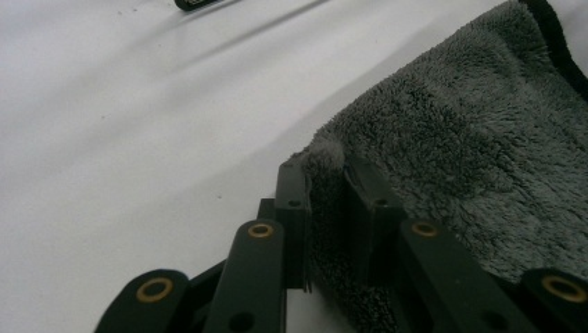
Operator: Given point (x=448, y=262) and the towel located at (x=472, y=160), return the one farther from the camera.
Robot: towel located at (x=472, y=160)
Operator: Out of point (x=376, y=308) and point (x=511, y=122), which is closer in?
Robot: point (x=376, y=308)
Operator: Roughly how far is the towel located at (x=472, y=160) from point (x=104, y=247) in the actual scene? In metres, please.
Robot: 0.124
